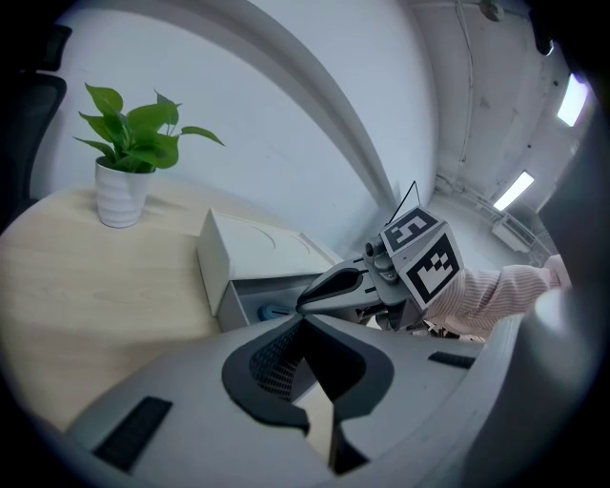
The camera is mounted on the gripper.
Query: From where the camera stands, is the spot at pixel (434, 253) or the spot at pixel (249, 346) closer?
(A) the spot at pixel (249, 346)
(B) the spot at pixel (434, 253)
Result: (A)
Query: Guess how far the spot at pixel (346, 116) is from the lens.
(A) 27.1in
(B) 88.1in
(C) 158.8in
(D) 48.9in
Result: (A)
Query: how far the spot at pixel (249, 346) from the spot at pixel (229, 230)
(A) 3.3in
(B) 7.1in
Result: (B)
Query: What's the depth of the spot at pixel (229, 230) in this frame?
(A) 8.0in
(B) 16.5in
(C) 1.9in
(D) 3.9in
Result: (A)
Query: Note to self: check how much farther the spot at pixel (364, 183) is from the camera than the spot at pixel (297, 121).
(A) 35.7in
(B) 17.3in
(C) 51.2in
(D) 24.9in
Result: (D)
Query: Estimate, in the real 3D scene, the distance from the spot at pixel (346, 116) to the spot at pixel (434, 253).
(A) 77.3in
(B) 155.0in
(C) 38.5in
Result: (C)
